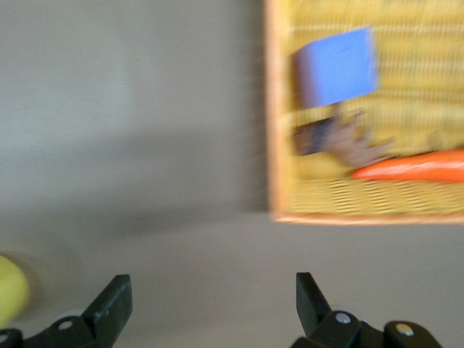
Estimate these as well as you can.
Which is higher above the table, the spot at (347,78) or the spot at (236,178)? spot at (347,78)
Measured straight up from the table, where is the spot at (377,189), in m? 0.020
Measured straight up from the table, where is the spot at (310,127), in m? 0.021
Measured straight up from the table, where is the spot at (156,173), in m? 0.000
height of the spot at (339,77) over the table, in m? 0.062
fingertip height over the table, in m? 0.199
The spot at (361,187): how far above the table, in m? 0.016
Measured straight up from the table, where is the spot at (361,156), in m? 0.019
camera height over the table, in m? 0.347
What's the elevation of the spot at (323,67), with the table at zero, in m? 0.063
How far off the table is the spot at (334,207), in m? 0.046
